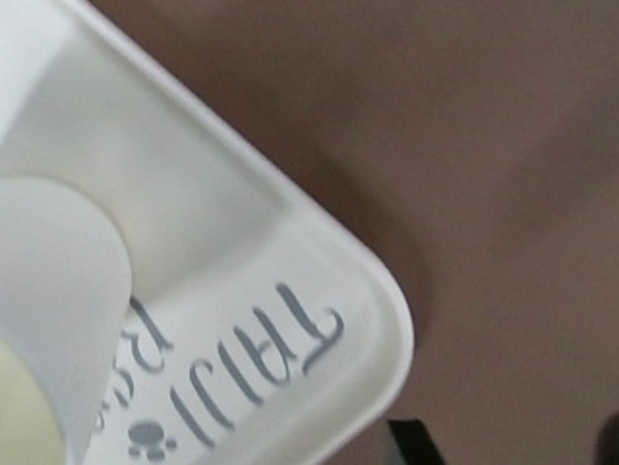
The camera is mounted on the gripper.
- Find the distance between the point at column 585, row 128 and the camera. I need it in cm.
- 19.9 centimeters
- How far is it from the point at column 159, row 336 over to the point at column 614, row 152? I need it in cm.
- 13.5 centimeters
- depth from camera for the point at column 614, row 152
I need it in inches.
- 7.9 inches
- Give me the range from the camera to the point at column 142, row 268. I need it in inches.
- 8.5 inches
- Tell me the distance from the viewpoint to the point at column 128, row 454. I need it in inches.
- 9.5 inches
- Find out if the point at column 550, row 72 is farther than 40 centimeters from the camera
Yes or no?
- no
